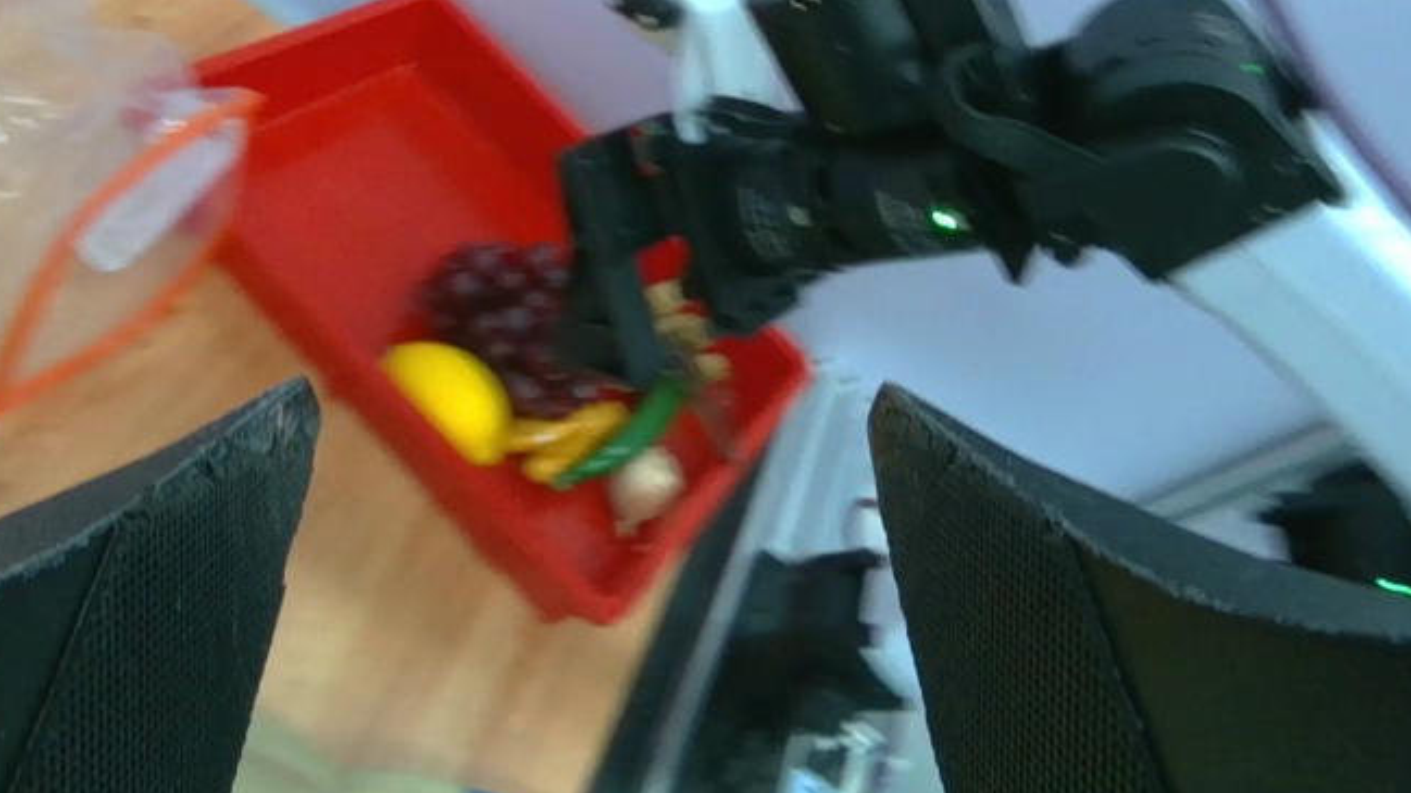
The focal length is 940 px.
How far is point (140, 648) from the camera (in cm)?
9.2
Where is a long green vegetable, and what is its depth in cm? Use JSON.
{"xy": [651, 422], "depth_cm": 64.1}
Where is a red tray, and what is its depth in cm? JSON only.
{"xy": [411, 133], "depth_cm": 74.8}
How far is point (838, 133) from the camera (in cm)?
32.1
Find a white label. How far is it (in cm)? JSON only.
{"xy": [148, 209], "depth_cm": 53.0}
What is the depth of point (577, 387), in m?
0.60
